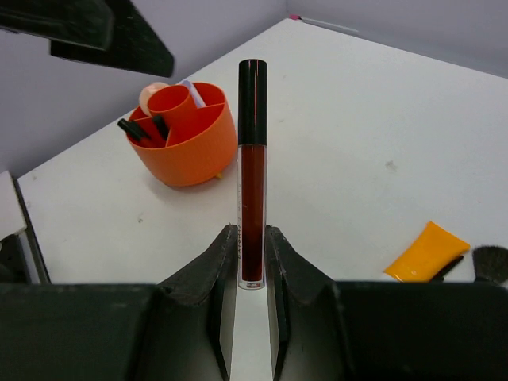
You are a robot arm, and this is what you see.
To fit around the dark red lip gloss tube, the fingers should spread one centimetre.
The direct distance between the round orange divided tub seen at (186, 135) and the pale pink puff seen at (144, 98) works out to ten centimetres.
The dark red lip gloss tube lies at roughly fourteen centimetres from the camera.
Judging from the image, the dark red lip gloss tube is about ten centimetres long.
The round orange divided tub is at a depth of forty-two centimetres.
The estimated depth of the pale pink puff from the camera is forty-six centimetres.
